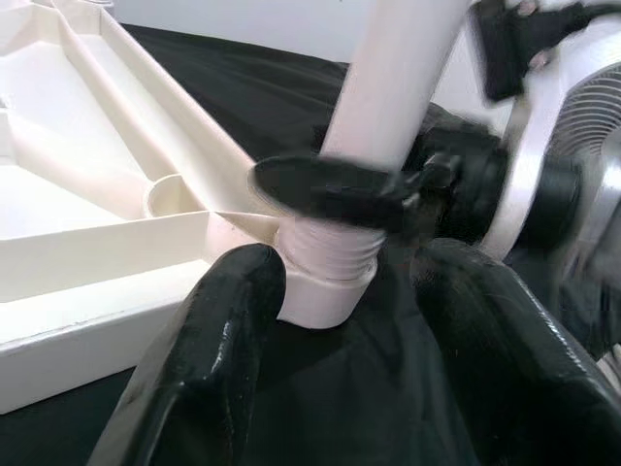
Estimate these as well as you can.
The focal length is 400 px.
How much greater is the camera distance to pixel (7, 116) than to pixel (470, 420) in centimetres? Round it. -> 8 cm
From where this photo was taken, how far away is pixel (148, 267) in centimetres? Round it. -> 13 cm
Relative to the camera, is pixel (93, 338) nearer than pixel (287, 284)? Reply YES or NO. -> YES
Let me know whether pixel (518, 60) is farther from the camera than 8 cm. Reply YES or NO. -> YES
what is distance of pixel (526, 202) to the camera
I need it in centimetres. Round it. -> 14 cm
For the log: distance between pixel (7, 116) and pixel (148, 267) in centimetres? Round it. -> 8 cm
